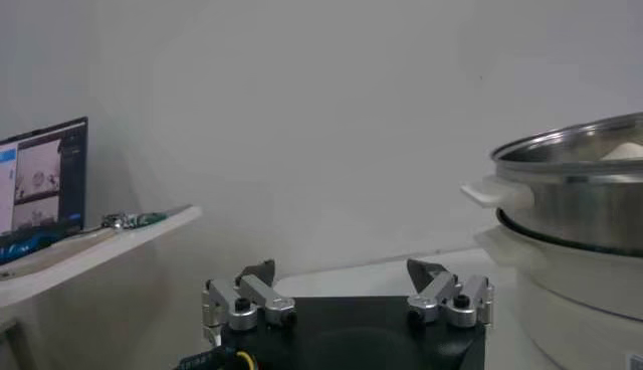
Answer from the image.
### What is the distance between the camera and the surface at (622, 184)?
Approximately 230 mm.

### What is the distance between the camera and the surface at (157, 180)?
Approximately 807 mm.

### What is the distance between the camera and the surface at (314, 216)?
Approximately 735 mm.

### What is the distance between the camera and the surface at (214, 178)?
Approximately 772 mm.

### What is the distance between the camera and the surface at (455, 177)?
Approximately 658 mm.

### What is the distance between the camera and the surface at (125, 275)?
Approximately 886 mm.

